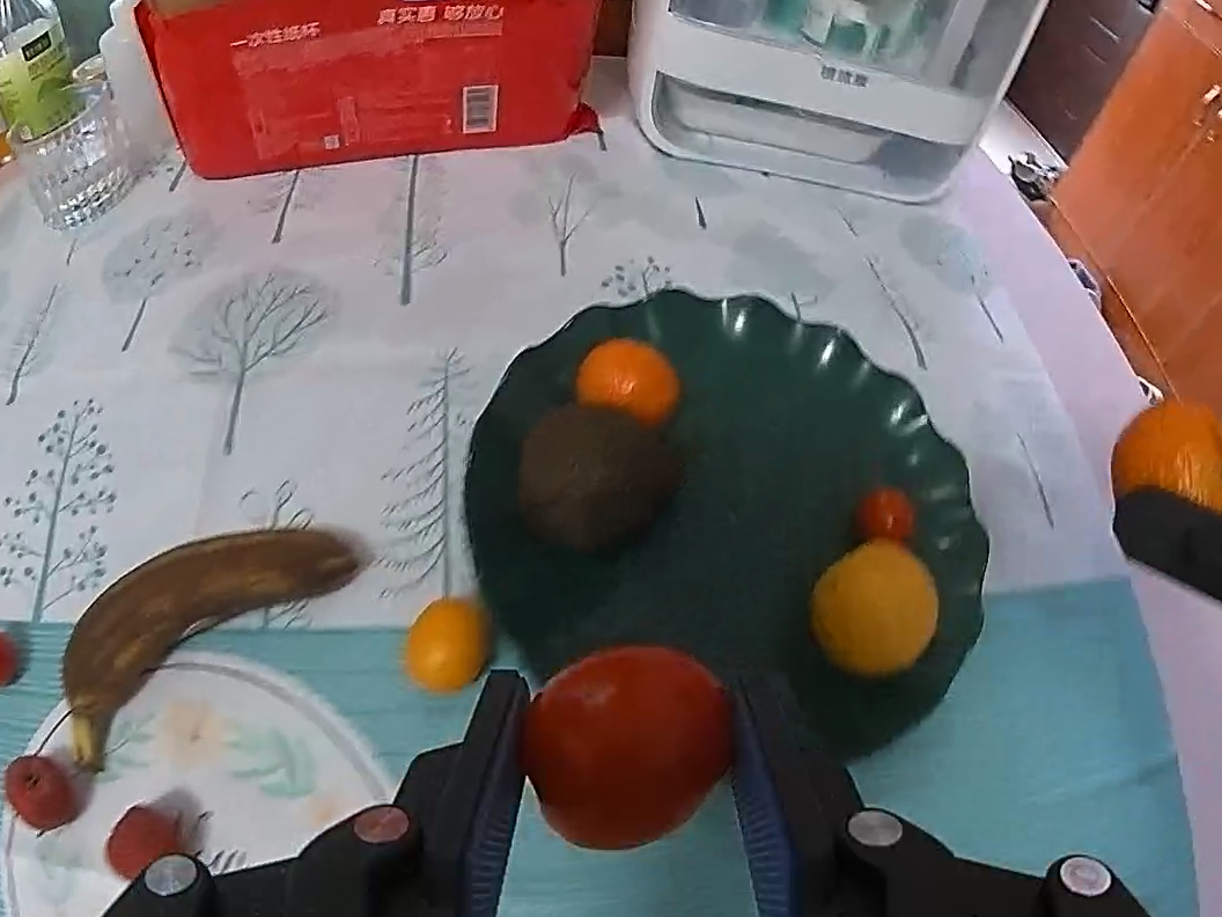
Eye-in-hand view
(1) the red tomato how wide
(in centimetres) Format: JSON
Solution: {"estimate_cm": 3.3}
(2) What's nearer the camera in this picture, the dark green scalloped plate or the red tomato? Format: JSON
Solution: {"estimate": "red tomato"}
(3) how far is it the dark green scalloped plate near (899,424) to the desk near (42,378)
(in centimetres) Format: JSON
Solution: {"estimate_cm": 48.0}
